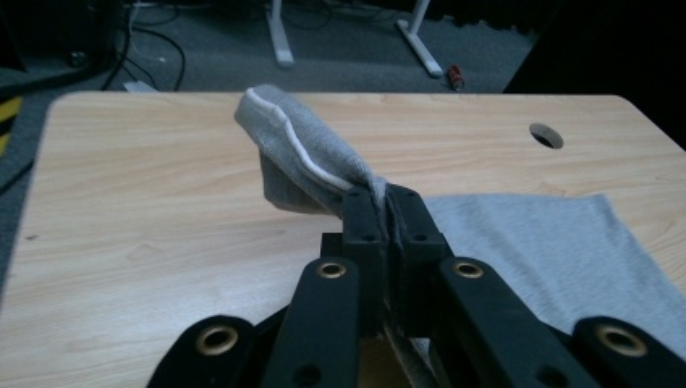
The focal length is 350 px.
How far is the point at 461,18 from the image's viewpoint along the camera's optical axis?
7.265 ft

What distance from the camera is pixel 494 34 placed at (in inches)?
87.75

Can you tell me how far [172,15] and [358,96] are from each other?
4.922ft

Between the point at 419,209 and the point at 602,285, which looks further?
the point at 602,285

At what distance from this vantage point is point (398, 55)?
1.78 m

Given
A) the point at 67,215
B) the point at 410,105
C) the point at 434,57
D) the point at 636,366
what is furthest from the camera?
the point at 434,57

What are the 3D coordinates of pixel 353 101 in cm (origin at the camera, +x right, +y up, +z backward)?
(1.2, 11.1, -41.7)

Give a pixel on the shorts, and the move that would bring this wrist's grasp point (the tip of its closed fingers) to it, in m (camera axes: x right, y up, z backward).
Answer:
(316, 162), offset (-0.019, 0.019, -0.015)

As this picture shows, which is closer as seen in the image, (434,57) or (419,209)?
(419,209)

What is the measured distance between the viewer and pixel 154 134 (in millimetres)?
320

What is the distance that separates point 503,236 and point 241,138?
262 mm

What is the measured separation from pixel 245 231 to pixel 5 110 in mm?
1250

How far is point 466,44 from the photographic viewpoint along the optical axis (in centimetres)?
204.7

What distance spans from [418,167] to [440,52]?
5.791 ft

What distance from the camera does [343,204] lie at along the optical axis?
0.10 meters

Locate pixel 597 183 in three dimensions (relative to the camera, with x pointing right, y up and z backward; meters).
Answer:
(0.316, 0.014, -0.432)

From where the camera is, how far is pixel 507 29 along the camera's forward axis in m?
2.33

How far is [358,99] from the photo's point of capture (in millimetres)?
422
